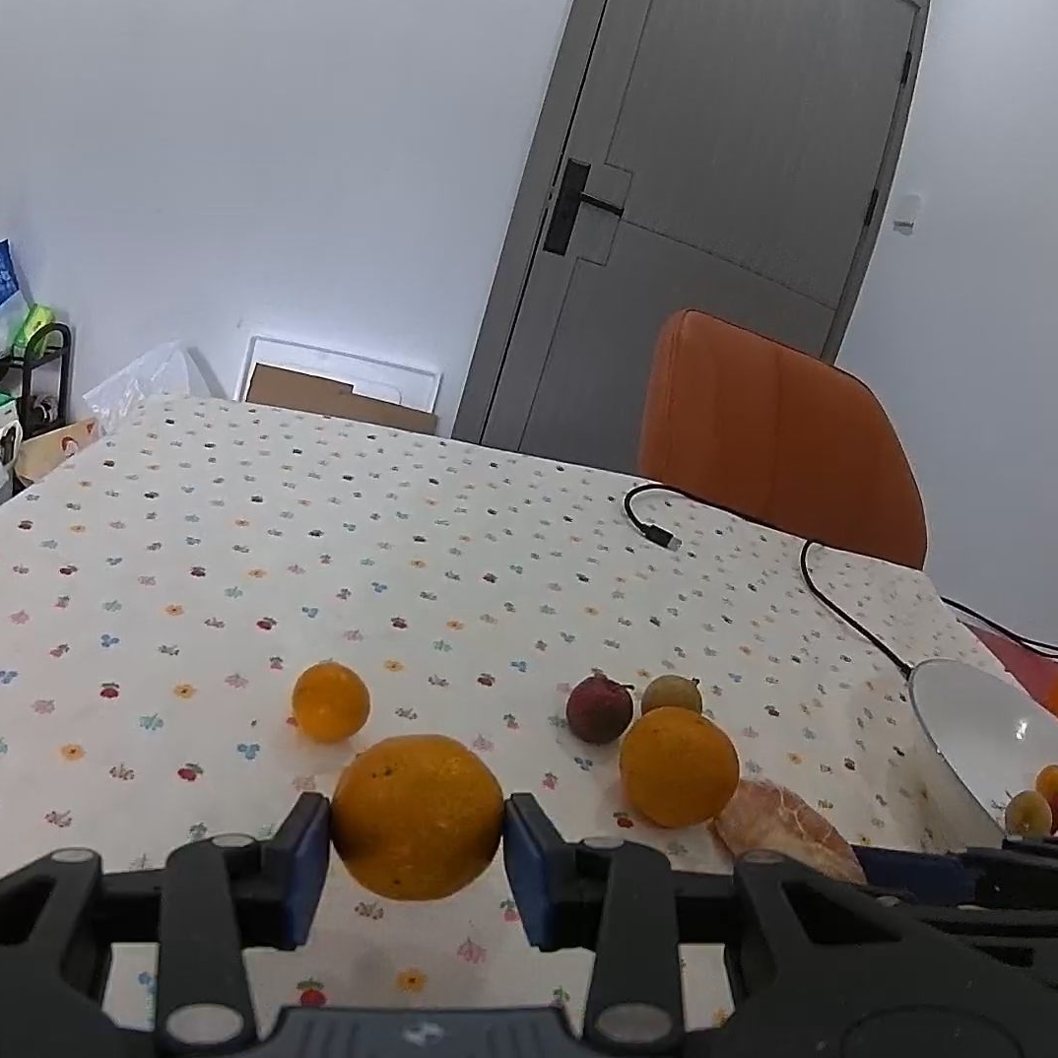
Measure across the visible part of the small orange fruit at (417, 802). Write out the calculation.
Actual size ≈ 3.3 cm
Edges: (417, 736), (417, 900)
Size in pixels = 900 − 736 = 164 px
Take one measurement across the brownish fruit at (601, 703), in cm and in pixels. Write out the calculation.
Actual size ≈ 2.5 cm
Edges: (583, 741), (613, 682)
Size in pixels = √((613 − 583)² + (741 − 682)²) = 66 px
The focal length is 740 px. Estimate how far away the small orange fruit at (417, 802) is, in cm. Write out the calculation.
Distance from the camera = focal length × actual size ÷ size in pixels = 740 × 3.3 ÷ 164 = 14.9 cm
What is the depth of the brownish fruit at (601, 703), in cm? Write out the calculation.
Distance from the camera = focal length × actual size ÷ size in pixels = 740 × 2.5 ÷ 66 = 28.0 cm
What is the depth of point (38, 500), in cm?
32.4
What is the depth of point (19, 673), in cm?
22.5
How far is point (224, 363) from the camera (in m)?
1.66
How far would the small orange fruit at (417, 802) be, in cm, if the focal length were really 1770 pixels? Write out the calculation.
Distance from the camera = focal length × actual size ÷ size in pixels = 1770 × 3.3 ÷ 164 = 35.6 cm
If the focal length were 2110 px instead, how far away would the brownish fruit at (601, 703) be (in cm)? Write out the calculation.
Distance from the camera = focal length × actual size ÷ size in pixels = 2110 × 2.5 ÷ 66 = 79.9 cm
